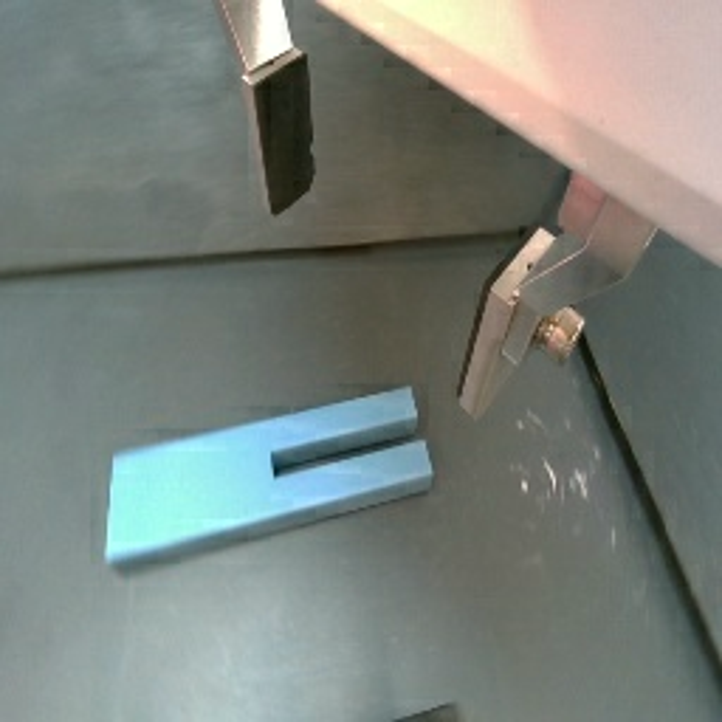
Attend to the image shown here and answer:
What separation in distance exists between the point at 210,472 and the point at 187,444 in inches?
0.67

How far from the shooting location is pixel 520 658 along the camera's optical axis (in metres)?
0.189

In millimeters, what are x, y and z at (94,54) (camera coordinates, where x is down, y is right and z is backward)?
(-136, -152, -257)

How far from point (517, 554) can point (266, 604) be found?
0.119 metres

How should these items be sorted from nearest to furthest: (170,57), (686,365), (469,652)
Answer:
1. (469,652)
2. (686,365)
3. (170,57)

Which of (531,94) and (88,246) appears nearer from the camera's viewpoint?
(531,94)

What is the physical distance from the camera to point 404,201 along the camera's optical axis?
28.8 cm

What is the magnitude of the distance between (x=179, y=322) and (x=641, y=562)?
267 mm

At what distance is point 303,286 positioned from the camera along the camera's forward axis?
28.3 centimetres

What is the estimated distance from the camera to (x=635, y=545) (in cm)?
21.2

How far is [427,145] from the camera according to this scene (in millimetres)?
282

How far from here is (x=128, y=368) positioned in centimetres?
25.2

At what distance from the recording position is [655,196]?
0.202 feet

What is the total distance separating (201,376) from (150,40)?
0.502 feet

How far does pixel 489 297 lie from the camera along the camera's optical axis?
0.359 ft

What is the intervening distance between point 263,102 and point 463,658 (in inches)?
7.12

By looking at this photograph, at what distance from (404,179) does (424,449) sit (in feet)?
0.457

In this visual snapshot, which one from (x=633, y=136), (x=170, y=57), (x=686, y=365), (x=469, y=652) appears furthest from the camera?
(x=170, y=57)

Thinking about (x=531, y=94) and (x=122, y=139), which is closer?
(x=531, y=94)

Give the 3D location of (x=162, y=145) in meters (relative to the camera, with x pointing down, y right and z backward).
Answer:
(-0.100, -0.117, -0.269)

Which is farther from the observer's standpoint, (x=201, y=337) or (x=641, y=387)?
(x=201, y=337)

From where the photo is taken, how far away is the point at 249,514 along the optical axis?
0.654 ft

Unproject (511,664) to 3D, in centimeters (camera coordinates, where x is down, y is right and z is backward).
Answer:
(9.8, 6.9, -18.8)
